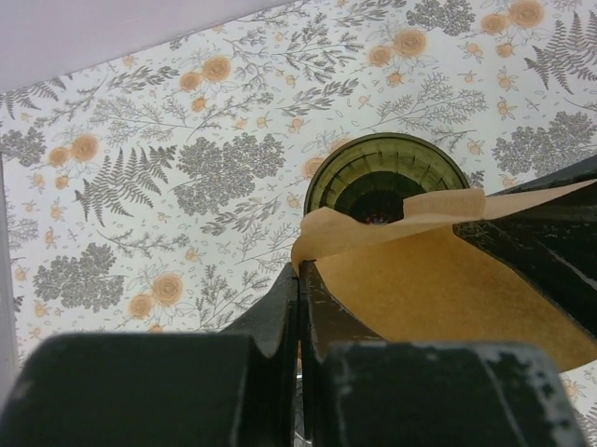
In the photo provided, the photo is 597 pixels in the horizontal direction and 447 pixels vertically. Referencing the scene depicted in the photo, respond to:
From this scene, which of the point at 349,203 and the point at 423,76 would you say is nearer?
the point at 349,203

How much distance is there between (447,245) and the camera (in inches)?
6.42

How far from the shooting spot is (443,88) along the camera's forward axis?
0.455 meters

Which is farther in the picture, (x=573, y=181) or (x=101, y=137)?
(x=101, y=137)

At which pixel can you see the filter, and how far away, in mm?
[438, 279], 160 mm

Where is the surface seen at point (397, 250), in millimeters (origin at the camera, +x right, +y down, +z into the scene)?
(43, 12, 166)

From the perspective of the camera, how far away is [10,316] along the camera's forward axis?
485 millimetres

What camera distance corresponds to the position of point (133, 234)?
1.565 feet

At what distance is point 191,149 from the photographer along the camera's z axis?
486 millimetres

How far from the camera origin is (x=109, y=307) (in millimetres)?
464

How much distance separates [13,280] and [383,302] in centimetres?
54.1

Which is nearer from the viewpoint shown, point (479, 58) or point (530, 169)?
point (530, 169)

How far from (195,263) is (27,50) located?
36.1cm

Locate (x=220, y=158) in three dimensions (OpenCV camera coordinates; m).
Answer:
(-0.109, -0.086, 0.479)

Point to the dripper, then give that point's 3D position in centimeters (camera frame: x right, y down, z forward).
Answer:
(386, 177), at (6.0, -3.5, 26.8)

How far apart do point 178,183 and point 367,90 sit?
273 millimetres

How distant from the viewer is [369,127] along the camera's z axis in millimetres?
459

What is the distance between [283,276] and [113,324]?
41.9 cm

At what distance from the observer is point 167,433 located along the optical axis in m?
0.029
